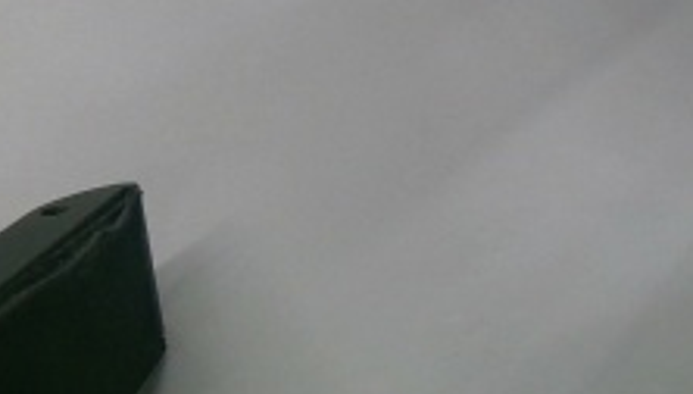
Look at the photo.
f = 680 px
Does the spot at pixel column 67, row 48 sit beyond the 10 inches mark from the camera? Reply YES or NO. NO
how far the spot at pixel column 279, row 383 from the spot at pixel column 67, row 48 2.8 inches
What is the distance between the camera and the spot at pixel column 513, row 314? 3.8 inches
How far into the scene is the spot at pixel column 294, row 10, counting from the camera? 4.8 inches
Compute the norm of the vector from the spot at pixel column 391, row 35 to the spot at pixel column 513, row 314. 2.1 inches
From the camera's viewpoint, is the spot at pixel column 279, row 383 closer in than the spot at pixel column 32, row 123? Reply YES or NO. YES
Depth estimate for the spot at pixel column 7, row 167, please. 4.4 inches
